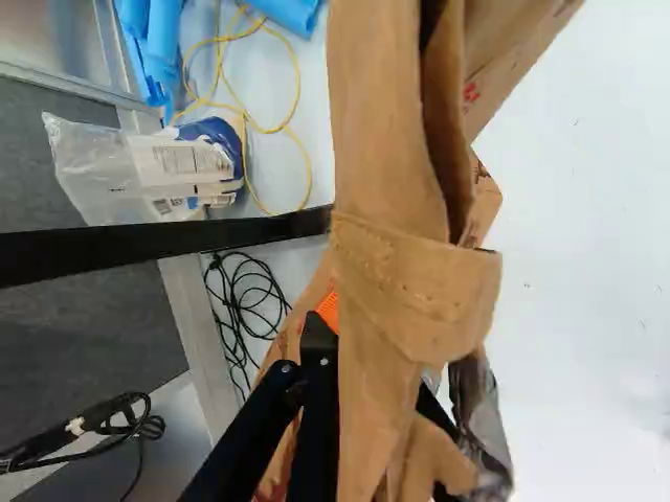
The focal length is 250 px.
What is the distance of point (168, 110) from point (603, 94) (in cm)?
102.3

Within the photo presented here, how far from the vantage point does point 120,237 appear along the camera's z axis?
0.983ft

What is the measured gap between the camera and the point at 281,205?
27.33 inches

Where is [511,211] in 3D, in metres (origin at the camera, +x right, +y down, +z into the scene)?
(0.324, -0.096, 0.486)

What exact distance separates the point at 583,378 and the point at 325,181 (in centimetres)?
69.1

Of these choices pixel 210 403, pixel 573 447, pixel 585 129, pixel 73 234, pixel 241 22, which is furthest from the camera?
pixel 210 403

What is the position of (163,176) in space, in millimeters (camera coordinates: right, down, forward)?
(-392, -184, 538)

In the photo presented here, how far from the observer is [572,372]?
1.607ft

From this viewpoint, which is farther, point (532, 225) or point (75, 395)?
point (75, 395)

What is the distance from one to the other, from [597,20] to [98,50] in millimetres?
1171

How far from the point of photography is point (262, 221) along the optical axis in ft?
1.76

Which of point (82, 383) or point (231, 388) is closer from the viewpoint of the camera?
point (82, 383)

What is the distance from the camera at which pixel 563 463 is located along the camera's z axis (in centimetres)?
51.7

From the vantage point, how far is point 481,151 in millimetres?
486

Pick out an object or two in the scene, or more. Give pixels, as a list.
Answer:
- bag (393,200)

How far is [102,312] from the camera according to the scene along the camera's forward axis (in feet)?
2.03

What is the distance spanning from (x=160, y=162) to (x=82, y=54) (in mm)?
490

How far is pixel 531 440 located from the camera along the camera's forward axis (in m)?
0.54
